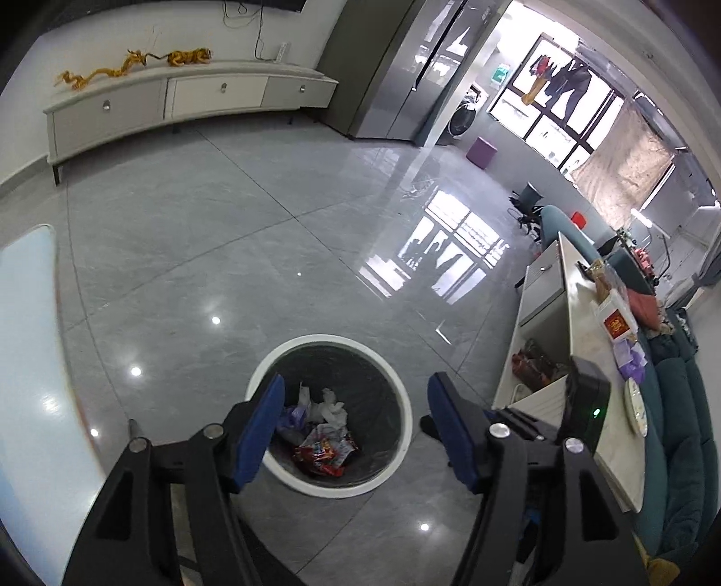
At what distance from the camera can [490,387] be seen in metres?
0.892

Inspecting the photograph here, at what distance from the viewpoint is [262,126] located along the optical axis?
1405 millimetres

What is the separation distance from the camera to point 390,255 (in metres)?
1.096

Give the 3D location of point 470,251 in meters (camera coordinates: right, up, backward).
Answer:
(0.634, 0.295, -1.430)

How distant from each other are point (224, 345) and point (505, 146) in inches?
152.75

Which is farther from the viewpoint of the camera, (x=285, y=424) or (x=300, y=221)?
(x=300, y=221)

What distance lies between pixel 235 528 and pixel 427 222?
1507mm

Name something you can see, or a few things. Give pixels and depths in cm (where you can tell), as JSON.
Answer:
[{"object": "teal sofa", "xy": [676, 450]}, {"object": "white counter", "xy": [581, 315], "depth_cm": 62.1}, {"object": "long low cabinet", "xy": [180, 99], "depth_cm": 85.7}]

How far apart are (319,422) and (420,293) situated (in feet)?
2.190

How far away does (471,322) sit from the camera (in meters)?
1.064

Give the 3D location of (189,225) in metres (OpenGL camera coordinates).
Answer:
(-0.558, 0.265, -0.780)

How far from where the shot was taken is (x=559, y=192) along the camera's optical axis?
8.894 ft

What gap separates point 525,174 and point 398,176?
8.160 feet

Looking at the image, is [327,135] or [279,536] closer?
[279,536]

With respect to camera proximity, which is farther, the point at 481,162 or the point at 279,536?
the point at 481,162

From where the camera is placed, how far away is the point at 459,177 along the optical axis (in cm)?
227.2

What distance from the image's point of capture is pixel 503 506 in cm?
4.5

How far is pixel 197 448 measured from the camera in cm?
6.5
